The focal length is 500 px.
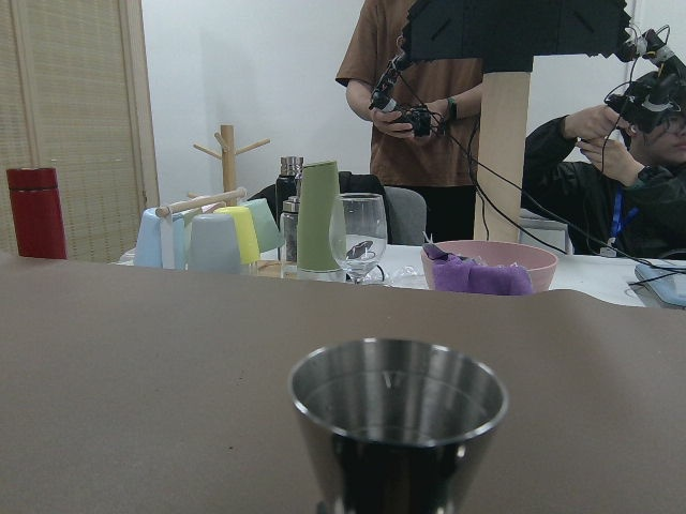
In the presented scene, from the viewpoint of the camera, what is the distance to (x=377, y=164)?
5.534ft

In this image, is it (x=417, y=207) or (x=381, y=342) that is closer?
(x=381, y=342)

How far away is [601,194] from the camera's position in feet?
4.293

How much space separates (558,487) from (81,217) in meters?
1.764

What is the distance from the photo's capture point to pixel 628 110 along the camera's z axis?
43.74 inches

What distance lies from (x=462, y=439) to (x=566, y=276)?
98.2 centimetres

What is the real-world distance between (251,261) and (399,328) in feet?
1.270

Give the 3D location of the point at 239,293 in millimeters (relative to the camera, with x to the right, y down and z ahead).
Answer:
(-113, 37, 543)

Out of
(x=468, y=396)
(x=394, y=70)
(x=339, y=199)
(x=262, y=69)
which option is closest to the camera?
(x=468, y=396)

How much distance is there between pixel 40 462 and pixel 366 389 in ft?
0.737

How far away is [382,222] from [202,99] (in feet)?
7.452

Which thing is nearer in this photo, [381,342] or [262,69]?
[381,342]

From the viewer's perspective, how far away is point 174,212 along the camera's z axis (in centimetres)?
70.4

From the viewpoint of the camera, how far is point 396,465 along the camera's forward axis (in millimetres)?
96

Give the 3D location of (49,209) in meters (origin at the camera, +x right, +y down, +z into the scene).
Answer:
(-0.433, -0.075, 0.733)

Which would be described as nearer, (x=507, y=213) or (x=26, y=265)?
(x=26, y=265)

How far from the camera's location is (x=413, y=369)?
132 mm

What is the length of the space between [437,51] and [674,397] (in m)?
0.905

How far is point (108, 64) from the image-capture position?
1.712 m

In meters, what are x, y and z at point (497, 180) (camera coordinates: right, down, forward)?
(0.332, -0.171, 1.074)

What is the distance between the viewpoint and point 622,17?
0.956 m

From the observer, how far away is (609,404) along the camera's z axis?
321 mm

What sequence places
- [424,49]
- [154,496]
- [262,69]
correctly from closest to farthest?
[154,496]
[424,49]
[262,69]
